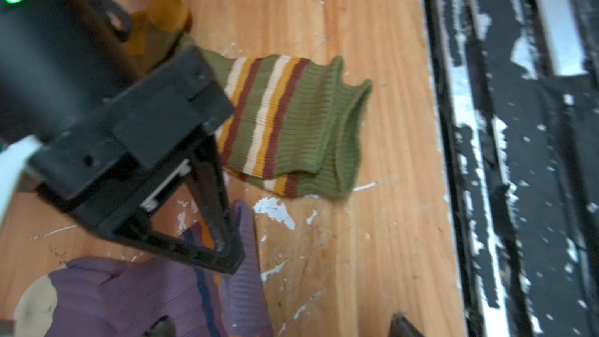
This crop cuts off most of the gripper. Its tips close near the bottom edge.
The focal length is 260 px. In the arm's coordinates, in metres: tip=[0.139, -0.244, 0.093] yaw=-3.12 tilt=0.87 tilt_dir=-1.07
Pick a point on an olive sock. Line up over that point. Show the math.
Olive sock: at (287, 118)
Where the gripper would land: (337, 301)
Error right in the image ≈ -0.026 m
Error up in the image ≈ 0.120 m
Image right, in the arm's axes = (cos(yaw), sin(yaw)) = (cos(-3.12), sin(-3.12)) = (-1.000, -0.022)
Image up, in the arm's axes = (-sin(yaw), cos(yaw)) = (0.022, -1.000)
Move = error right × image right + error up × image up = -0.026 × (-1.000, -0.022) + 0.120 × (0.022, -1.000) = (0.029, -0.119) m
Goal = tip + move = (0.139, -0.244) + (0.029, -0.119) = (0.168, -0.363) m
Distance to move = √(0.029² + (-0.119)²) = 0.122 m
Already lined up (within 0.02 m)? 0.122 ≥ 0.02, so no
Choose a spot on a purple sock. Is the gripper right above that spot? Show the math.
Purple sock: at (142, 305)
Where the gripper would land: (337, 301)
Error right in the image ≈ -0.173 m
Error up in the image ≈ -0.011 m
Image right, in the arm's axes = (cos(yaw), sin(yaw)) = (cos(-3.12), sin(-3.12)) = (-1.000, -0.022)
Image up, in the arm's axes = (-sin(yaw), cos(yaw)) = (0.022, -1.000)
Move = error right × image right + error up × image up = -0.173 × (-1.000, -0.022) + (-0.011) × (0.022, -1.000) = (0.173, 0.015) m
Goal = tip + move = (0.139, -0.244) + (0.173, 0.015) = (0.312, -0.229) m
Distance to move = √(0.173² + 0.015²) = 0.174 m
Lined up (within 0.02 m)? 0.174 ≥ 0.02, so no
